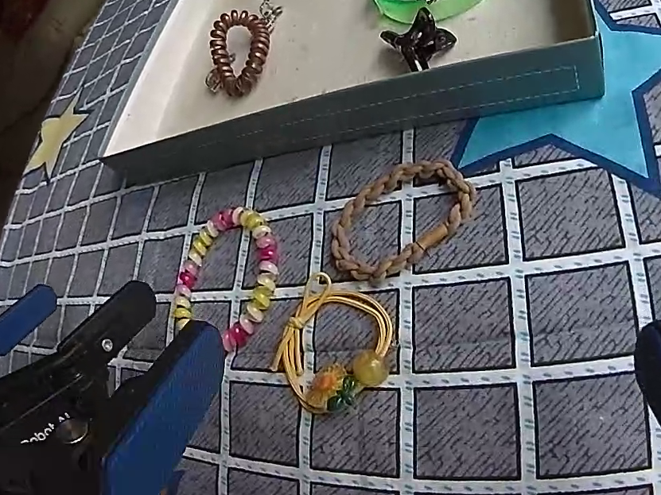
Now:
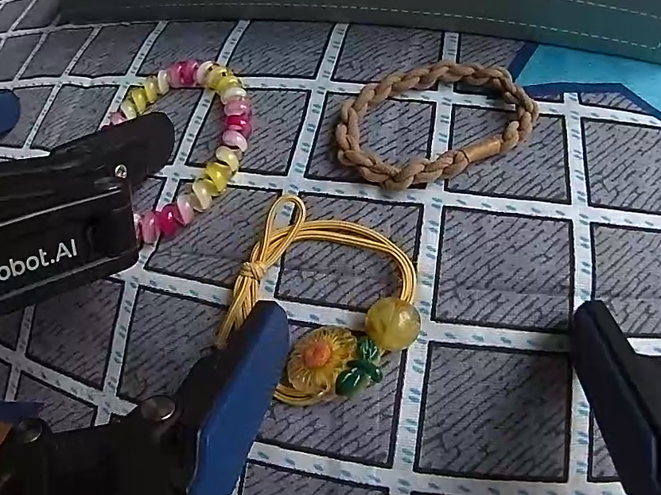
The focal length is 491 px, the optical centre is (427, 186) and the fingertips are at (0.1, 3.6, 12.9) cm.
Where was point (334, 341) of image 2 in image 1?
[332, 377]
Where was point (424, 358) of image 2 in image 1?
[411, 400]
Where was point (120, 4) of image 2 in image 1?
[166, 169]
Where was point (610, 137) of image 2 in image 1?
[542, 192]
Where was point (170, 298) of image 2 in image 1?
[250, 386]
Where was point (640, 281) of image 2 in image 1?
[570, 316]
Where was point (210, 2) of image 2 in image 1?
[230, 156]
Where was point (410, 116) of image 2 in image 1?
[384, 217]
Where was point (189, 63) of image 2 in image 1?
[226, 210]
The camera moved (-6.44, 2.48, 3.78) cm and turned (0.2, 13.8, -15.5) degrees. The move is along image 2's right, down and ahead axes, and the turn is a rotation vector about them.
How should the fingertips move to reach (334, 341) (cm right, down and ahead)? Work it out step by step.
In image 1: (332, 377)
Lens distortion: large, but it mostly cancels out here
Corrected for the turn = (332, 377) rotated by (-0.2, -13.8, 15.5) degrees = (147, 345)
Parallax in x = 147 - 334 = -187 px
Pixels from centre = 147 - 427 = -280 px
Depth = (focal length · move right - pixels from centre · move ahead) / parallax = (491 · (-6.44) - (-280) · 3.78) / (-187) = (-3162.04 - (-1058.4)) / (-187) = -2103.64 / (-187) = 11.2 cm
Right of the camera ≈ -2.2 cm
Down from the camera ≈ 3.7 cm
Offset = (right, down, depth) - fingertips = (-2.2, 3.7, 11.2) - (0.1, 3.6, 12.9) = (-2.3, 0.1, -1.7) cm
If I closed now, would that point be between the fingertips? maybe
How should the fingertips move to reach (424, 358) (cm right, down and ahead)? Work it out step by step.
In image 1: (411, 400)
Lens distortion: large, but it mostly cancels out here
Corrected for the turn = (411, 400) rotated by (-0.2, -13.8, 15.5) degrees = (229, 384)
Parallax in x = 229 - 424 = -195 px
Pixels from centre = 229 - 427 = -198 px
Depth = (focal length · move right - pixels from centre · move ahead) / parallax = (491 · (-6.44) - (-198) · 3.78) / (-195) = (-3162.04 - (-748.44)) / (-195) = -2413.6 / (-195) = 12.4 cm
Right of the camera ≈ -0.1 cm
Down from the camera ≈ 4.6 cm
Offset = (right, down, depth) - fingertips = (-0.1, 4.6, 12.4) - (0.1, 3.6, 12.9) = (-0.2, 1.0, -0.5) cm
If I closed now, would that point be between the fingertips? yes
